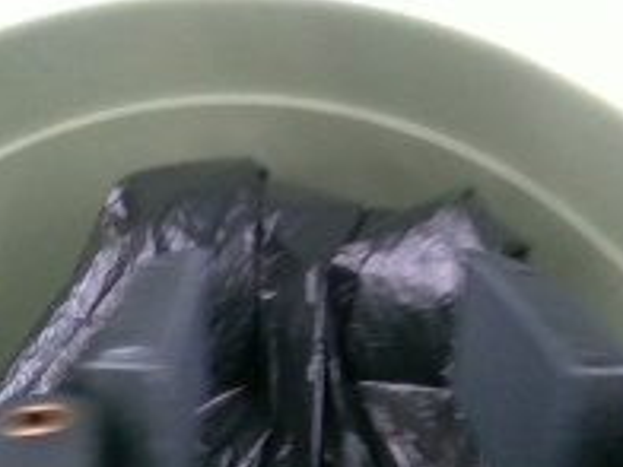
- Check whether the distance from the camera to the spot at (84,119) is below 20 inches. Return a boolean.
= true
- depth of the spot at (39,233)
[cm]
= 17.0
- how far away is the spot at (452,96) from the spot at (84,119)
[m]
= 0.085
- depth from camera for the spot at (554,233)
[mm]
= 166
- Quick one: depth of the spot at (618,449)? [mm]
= 75
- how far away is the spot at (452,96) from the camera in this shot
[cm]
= 15.6
